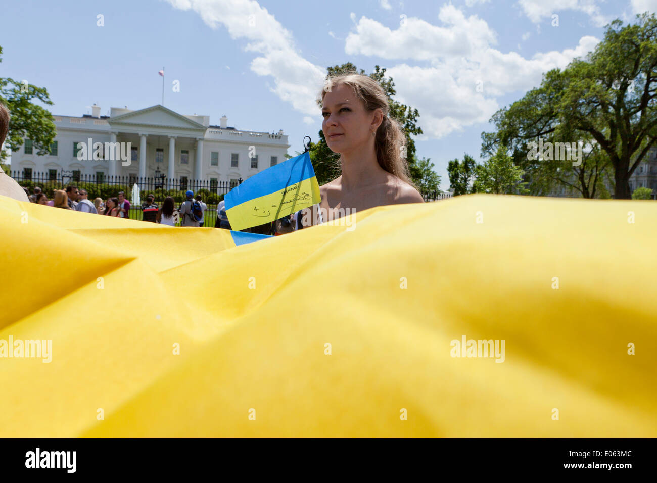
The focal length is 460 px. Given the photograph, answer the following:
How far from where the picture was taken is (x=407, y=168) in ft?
9.27

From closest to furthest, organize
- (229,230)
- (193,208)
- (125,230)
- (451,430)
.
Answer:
(451,430) < (125,230) < (229,230) < (193,208)

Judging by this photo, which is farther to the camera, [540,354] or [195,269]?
[195,269]

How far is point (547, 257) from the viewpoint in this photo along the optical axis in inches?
26.1

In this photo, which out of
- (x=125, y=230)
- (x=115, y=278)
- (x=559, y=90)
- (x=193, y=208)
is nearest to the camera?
(x=115, y=278)

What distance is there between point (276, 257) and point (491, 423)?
1.86 ft

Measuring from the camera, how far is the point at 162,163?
6638 cm

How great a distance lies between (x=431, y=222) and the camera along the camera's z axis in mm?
836

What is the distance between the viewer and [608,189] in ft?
138

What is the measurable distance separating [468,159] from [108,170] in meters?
49.1

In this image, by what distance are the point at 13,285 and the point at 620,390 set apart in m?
1.06

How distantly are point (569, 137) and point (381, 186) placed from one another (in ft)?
102

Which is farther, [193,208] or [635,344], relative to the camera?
[193,208]

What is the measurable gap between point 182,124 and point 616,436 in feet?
226

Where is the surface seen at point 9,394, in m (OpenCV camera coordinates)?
(-0.50, 0.24, 0.72)

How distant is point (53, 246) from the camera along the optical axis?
97cm

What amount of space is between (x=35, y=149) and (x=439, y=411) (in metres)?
77.1

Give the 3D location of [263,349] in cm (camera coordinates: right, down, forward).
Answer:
(-10, 16, 69)

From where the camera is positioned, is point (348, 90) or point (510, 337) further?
point (348, 90)

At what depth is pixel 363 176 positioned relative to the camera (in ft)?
7.85

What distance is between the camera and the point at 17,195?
96.3 inches

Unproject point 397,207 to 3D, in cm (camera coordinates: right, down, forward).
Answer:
(15, -7, 101)

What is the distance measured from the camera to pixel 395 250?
770 millimetres
